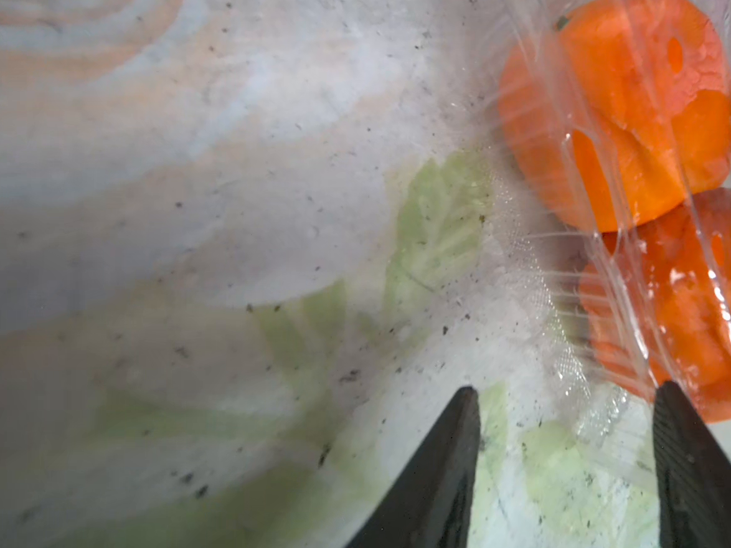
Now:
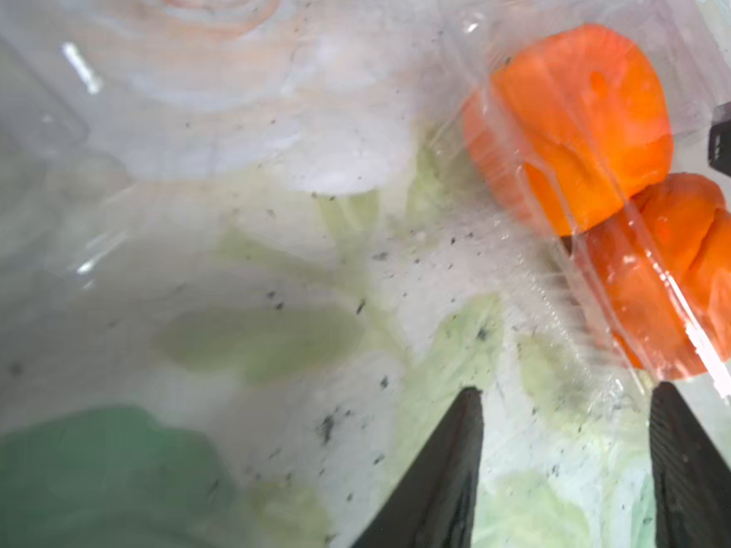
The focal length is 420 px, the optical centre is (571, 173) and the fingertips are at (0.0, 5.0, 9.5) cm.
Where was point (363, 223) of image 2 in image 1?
[324, 334]
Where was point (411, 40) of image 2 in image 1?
[387, 48]
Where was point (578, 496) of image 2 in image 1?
out of view
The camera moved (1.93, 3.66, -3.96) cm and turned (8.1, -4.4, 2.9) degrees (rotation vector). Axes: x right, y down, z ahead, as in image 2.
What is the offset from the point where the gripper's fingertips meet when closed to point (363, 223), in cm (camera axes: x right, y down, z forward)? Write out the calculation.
Match in image 1: (324, 334)
Lens distortion: small
Without the rotation = (324, 334) rotated by (-8.1, 4.4, -2.9) degrees = (361, 410)
Shift in y = 410 - 223 = 187 px
Pixels from centre = 410 - 173 = 237 px
Depth = (focal length * move down - pixels from centre * move ahead) / shift = (420 * 3.66 - 237 * (-3.96)) / 187 = (1537.2 - (-938.52)) / 187 = 2475.72 / 187 = 13.2 cm
Right of the camera = (x - centre x) * depth / focal length = (363 - 571) * 13.2 / 420 = -6.5 cm
Down from the camera = (y - centre y) * depth / focal length = (223 - 173) * 13.2 / 420 = 1.6 cm
From the fingertips = (right, down, depth) - fingertips = (-6.5, 1.6, 13.2) - (0.0, 5.0, 9.5) = (-6.5, -3.4, 3.7) cm
Would closing now pinch that exact spot? no
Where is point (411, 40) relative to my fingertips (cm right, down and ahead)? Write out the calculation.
Match in image 1: (387, 48)
Lens distortion: small
Without the rotation = (387, 48) rotated by (-8.1, 4.4, -2.9) degrees = (425, 121)
Shift in y = 121 - 40 = 81 px
Pixels from centre = 121 - 173 = -52 px
Depth = (focal length * move down - pixels from centre * move ahead) / shift = (420 * 3.66 - (-52) * (-3.96)) / 81 = (1537.2 - 205.92) / 81 = 1331.28 / 81 = 16.4 cm
Right of the camera: about -6.2 cm
Down from the camera: about -4.9 cm
From the fingertips = (right, down, depth) - fingertips = (-6.2, -4.9, 16.4) - (0.0, 5.0, 9.5) = (-6.2, -9.9, 6.9) cm
Would closing now pinch that exact spot? no
